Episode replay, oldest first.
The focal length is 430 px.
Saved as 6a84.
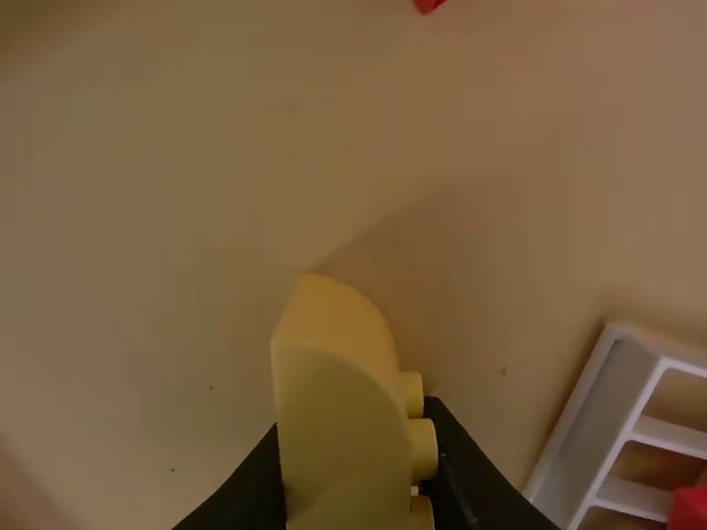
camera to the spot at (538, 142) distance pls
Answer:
0.083 m
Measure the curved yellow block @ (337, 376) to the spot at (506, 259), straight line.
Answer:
0.046 m
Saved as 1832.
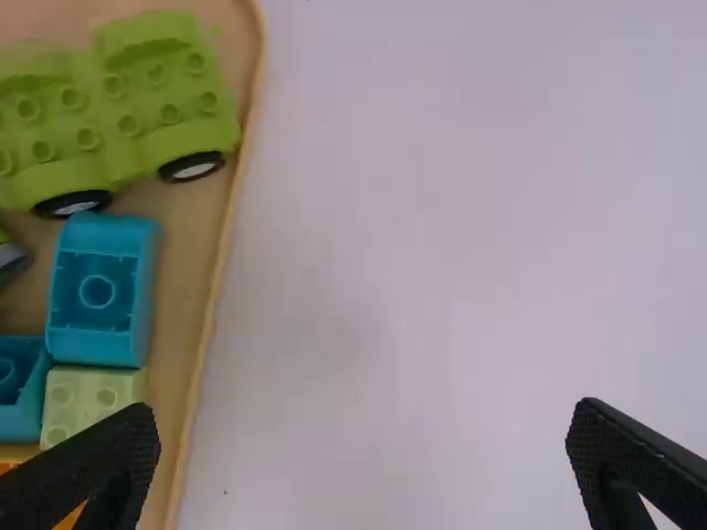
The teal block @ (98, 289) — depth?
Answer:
0.164 m
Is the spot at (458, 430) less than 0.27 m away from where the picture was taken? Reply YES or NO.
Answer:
YES
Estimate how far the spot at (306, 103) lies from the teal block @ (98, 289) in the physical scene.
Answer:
0.120 m
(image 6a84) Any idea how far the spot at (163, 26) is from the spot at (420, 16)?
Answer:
0.047 m
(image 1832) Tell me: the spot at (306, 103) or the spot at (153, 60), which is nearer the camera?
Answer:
the spot at (153, 60)
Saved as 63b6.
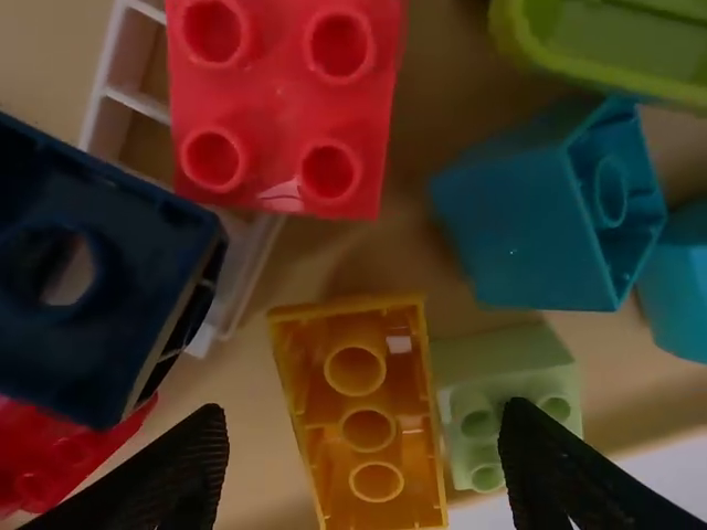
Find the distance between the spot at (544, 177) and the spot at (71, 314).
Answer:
0.075 m
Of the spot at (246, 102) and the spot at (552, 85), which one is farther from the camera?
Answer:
the spot at (552, 85)
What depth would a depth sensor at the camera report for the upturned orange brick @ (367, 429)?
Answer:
0.088 m
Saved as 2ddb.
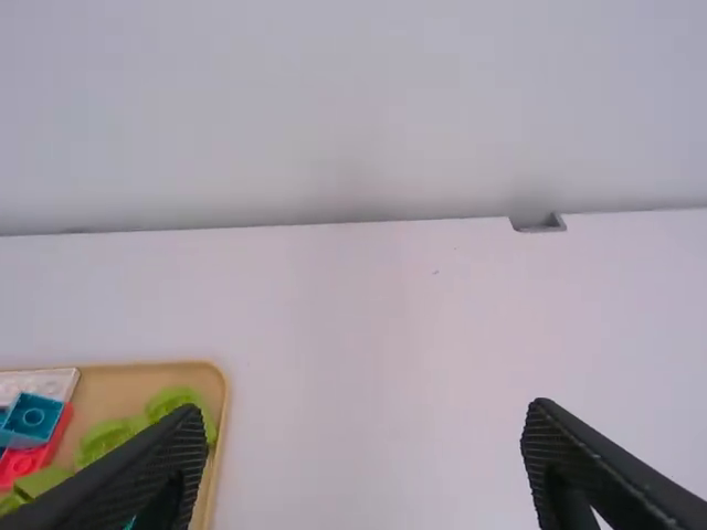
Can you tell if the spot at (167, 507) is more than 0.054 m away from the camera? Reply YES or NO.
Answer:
YES
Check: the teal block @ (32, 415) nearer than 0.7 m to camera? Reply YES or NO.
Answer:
YES
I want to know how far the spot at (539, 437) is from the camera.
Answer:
0.087 m
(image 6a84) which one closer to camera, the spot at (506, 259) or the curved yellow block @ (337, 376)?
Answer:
the curved yellow block @ (337, 376)
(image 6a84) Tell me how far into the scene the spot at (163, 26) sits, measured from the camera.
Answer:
0.078 m
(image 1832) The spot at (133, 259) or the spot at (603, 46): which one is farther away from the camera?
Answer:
the spot at (603, 46)
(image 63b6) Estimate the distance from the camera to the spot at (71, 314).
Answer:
0.059 m
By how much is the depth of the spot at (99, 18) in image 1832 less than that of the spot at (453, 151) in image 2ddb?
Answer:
0.314 m
